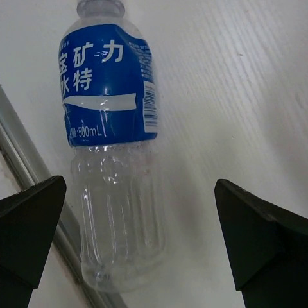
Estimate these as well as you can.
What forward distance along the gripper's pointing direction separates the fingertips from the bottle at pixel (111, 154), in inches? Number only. 0.7
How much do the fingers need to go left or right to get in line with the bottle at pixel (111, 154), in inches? left by 0.7
